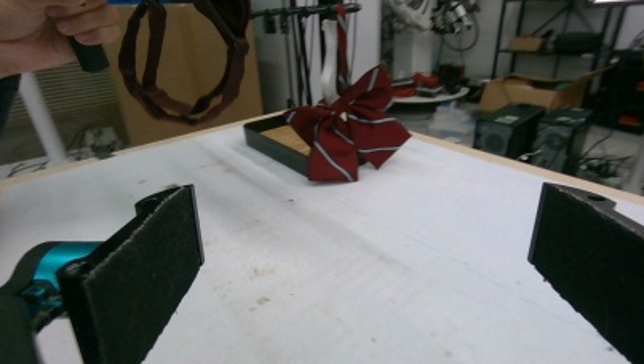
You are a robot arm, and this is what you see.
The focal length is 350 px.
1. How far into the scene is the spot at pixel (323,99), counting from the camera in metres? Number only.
0.412
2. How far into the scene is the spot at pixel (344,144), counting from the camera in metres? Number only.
0.415
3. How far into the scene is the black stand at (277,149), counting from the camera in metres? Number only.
0.471
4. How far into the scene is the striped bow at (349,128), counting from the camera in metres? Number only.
0.411
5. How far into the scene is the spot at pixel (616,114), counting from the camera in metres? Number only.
2.212
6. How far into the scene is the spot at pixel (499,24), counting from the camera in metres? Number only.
2.653
